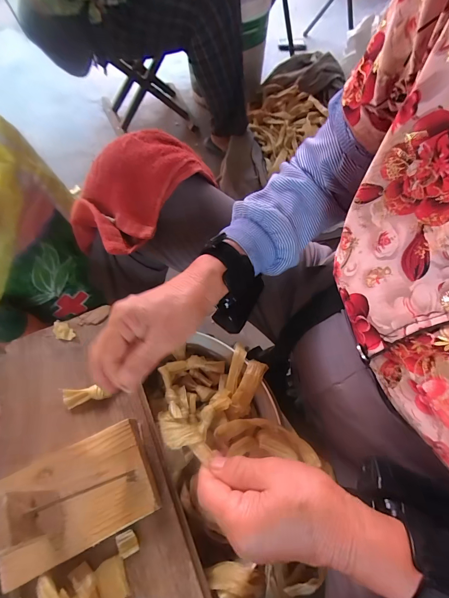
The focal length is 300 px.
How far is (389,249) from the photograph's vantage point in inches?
8.14

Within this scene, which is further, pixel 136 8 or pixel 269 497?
pixel 136 8

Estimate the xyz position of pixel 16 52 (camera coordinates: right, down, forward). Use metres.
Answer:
(-0.819, -0.969, 1.164)

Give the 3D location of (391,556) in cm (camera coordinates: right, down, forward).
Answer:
(10.7, 16.5, 19.0)

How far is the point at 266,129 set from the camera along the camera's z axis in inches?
33.60

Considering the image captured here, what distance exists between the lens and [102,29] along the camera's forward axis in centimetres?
67.4

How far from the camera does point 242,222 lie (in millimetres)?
306

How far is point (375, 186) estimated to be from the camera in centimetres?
20.4

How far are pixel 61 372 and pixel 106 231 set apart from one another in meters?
0.184

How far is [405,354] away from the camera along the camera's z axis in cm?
20.2

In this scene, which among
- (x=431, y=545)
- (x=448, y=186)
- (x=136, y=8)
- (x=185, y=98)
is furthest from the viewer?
(x=185, y=98)

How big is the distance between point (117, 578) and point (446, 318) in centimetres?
35.3

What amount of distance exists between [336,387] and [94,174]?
1.188ft

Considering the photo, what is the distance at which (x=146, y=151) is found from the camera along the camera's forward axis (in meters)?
0.344

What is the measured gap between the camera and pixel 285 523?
201 millimetres

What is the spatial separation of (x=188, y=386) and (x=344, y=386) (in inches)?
8.63

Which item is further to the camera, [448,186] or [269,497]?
[269,497]

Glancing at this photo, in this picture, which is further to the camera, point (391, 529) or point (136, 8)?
point (136, 8)

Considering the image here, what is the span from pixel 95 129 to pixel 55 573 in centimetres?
105.6

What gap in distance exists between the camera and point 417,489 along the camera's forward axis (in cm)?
24.5

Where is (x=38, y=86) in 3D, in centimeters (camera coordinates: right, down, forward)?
(-81.0, -92.8, 129.0)

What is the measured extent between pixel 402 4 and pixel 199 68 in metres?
0.620

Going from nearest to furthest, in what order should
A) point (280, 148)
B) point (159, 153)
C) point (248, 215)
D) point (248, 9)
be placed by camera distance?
1. point (248, 215)
2. point (159, 153)
3. point (248, 9)
4. point (280, 148)
